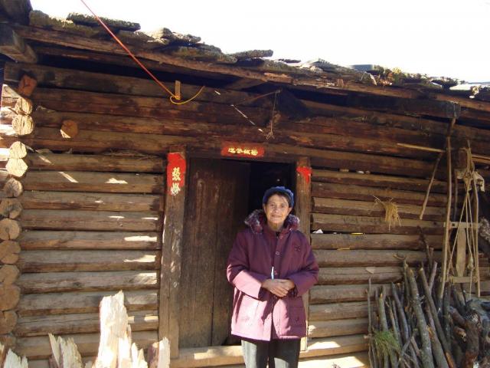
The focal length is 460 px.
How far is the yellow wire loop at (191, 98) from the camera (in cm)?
453.5
